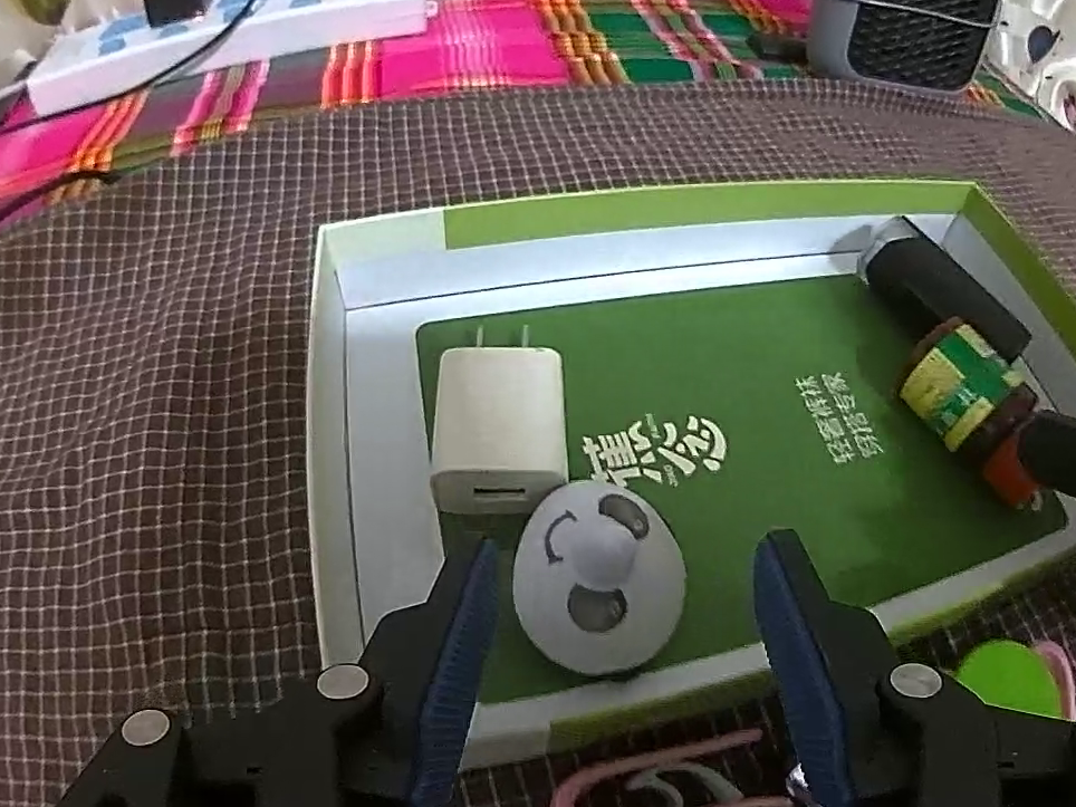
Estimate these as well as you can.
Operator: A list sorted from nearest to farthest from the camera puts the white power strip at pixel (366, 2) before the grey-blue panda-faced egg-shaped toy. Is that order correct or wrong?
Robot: Wrong
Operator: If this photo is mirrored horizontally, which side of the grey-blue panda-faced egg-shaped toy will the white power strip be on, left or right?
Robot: Right
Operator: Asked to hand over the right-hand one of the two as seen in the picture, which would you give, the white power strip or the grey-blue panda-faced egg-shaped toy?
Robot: The grey-blue panda-faced egg-shaped toy
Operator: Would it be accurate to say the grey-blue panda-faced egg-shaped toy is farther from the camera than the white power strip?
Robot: No
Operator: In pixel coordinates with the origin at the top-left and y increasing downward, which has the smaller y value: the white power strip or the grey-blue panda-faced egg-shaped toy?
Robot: The white power strip
